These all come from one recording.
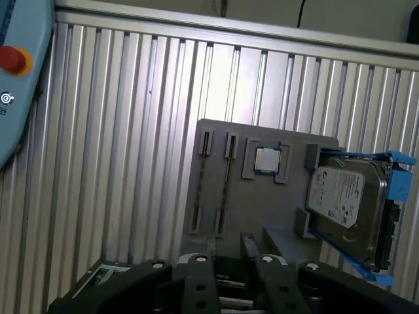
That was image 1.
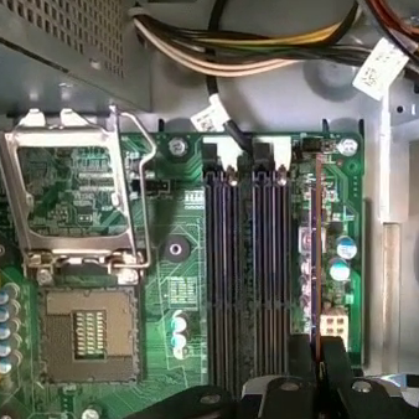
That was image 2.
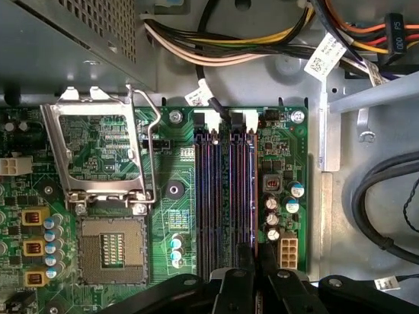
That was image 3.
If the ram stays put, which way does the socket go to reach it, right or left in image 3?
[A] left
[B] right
B
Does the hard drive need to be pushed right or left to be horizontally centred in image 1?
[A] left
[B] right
A
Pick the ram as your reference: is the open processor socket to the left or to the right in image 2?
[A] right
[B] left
B
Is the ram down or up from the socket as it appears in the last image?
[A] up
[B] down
A
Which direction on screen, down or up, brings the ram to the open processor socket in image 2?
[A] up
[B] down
B
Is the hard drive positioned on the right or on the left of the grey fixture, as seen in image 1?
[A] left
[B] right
B
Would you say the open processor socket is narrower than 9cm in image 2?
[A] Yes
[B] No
A
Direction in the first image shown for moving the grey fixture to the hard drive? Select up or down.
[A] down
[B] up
A
